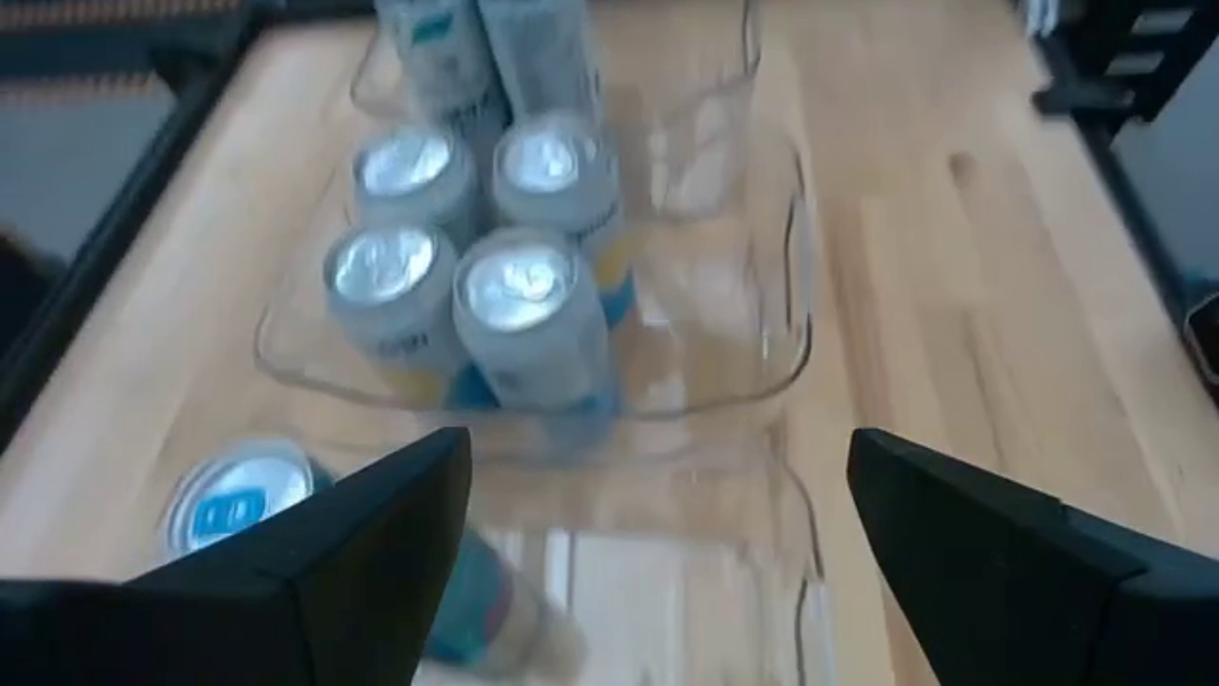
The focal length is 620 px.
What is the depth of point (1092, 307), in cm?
36.1
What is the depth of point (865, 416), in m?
0.34
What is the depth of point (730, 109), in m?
0.49
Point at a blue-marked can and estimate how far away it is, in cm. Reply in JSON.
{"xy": [557, 187], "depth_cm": 29.3}
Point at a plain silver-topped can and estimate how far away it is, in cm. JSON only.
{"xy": [412, 168], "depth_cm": 31.3}
